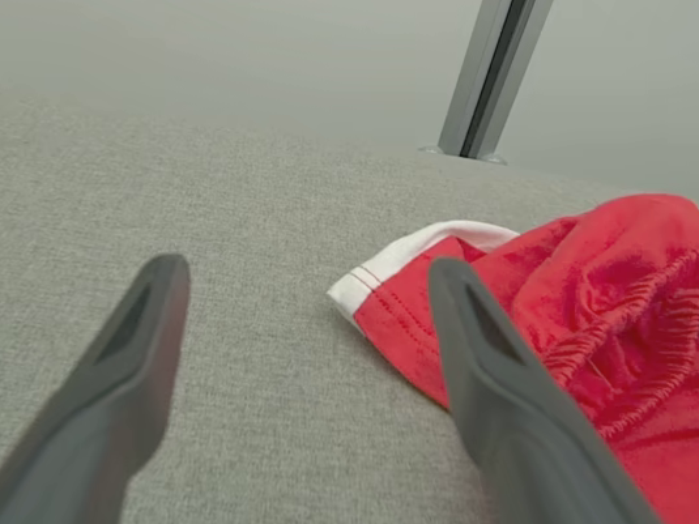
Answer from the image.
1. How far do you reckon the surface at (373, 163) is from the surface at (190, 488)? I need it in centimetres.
About 24.4 cm, straight-line.
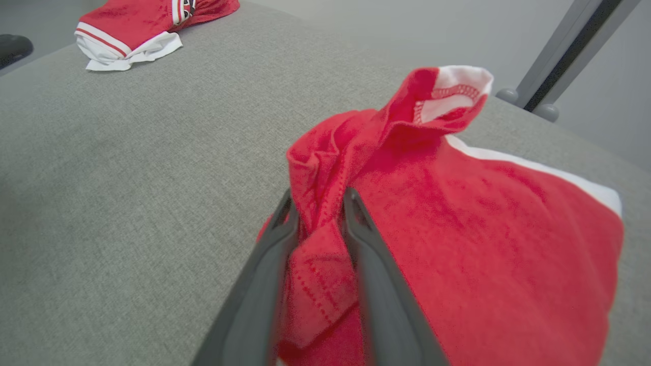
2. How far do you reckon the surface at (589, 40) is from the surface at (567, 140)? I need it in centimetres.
About 30.2 cm, straight-line.
